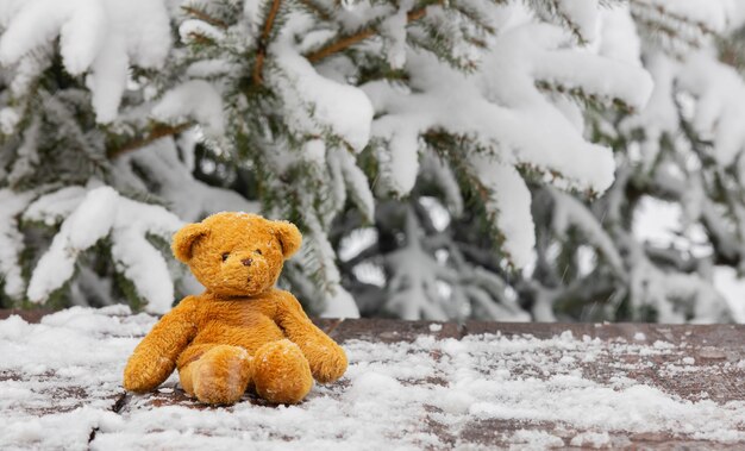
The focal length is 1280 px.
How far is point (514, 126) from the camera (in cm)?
166.3
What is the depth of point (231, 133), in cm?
165.0
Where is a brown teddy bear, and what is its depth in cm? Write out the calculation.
Pixel: (236, 320)
Endpoints: (233, 401), (240, 213)
Apparent size = sqrt((240 - 233)^2 + (401 - 213)^2) = 188 px
Actual size ≈ 17.0 cm
Depth = focal length * actual size / apparent size = 1280 * 17.0 / 188 = 115.7 cm
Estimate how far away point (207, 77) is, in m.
1.68
